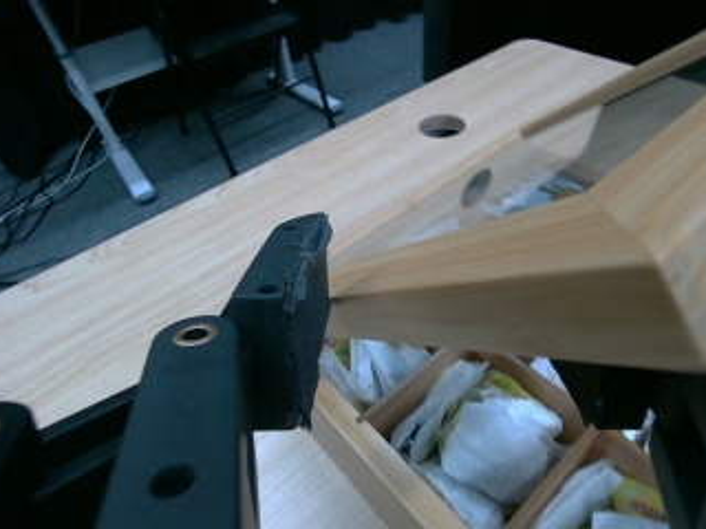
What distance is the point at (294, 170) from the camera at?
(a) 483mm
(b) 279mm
(a) 483mm
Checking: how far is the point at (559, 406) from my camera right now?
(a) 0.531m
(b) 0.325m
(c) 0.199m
(c) 0.199m
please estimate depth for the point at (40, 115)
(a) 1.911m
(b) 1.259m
(a) 1.911m
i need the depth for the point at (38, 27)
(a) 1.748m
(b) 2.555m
(a) 1.748m
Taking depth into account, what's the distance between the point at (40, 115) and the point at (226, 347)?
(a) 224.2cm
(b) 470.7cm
(a) 224.2cm
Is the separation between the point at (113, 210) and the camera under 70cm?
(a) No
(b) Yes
(a) No
